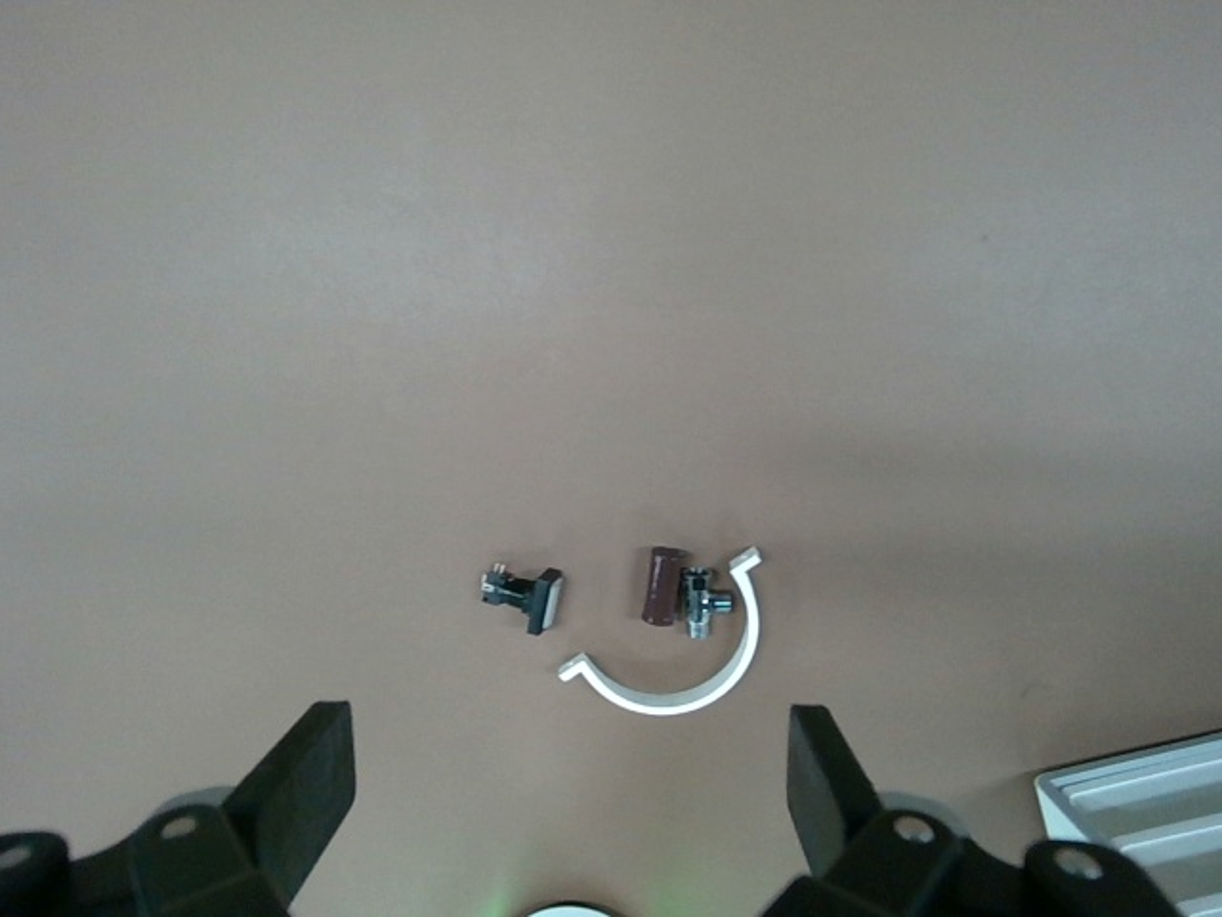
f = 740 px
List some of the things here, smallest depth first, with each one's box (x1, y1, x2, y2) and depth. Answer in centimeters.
1. white plastic tray: [1035, 732, 1222, 917]; 60.9 cm
2. brown cylinder: [642, 546, 687, 627]; 61.5 cm
3. white curved plastic handle: [558, 546, 762, 716]; 64.2 cm

